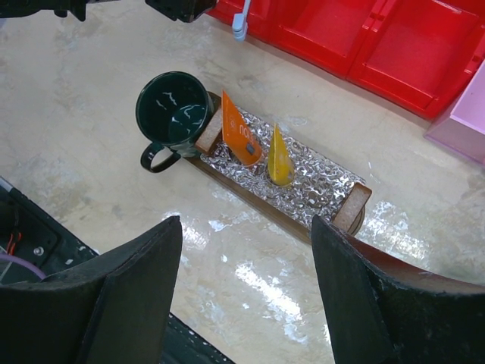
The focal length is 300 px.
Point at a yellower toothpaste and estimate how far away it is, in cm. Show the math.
Position in the image: (279, 158)
Edges: (268, 157), (289, 154)
Span in pixels = √((289 − 268)² + (157 − 154)²) = 21 px
True span ≈ 1.9 cm
Distance from the camera = focal length × true span ÷ span in pixels = 300 × 1.9 ÷ 21 = 27.1 cm
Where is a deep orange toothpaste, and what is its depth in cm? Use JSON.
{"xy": [239, 140], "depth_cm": 27.6}
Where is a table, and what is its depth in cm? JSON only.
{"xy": [83, 189], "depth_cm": 47.3}
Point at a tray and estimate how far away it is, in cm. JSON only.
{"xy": [350, 208], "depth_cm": 29.9}
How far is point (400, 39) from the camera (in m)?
0.414
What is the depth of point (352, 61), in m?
0.376
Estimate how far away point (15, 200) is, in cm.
48.9
